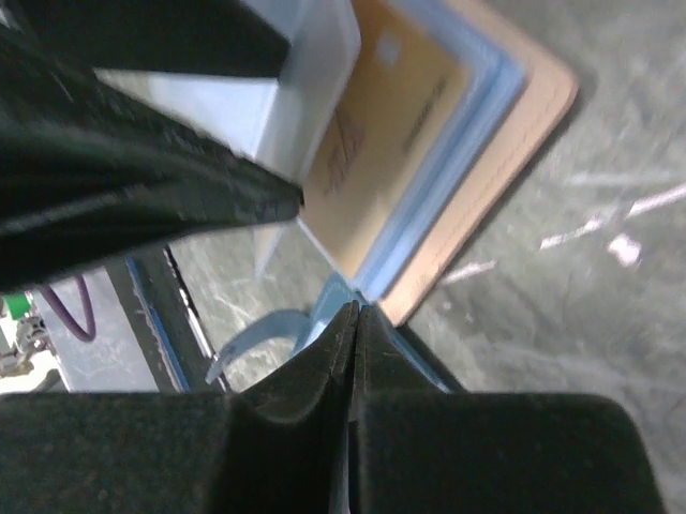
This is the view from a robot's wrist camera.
closer to camera (pixel column 590, row 304 vs pixel column 670, row 102): pixel column 670, row 102
direct distance pixel column 249, row 269–pixel column 579, row 271: 16.7 cm
pixel column 115, row 442 or pixel column 579, row 271 in front: pixel column 115, row 442
shallower of pixel column 249, row 269 and pixel column 457, row 225: pixel column 457, row 225
pixel column 593, row 38 z-depth: 10.3 cm
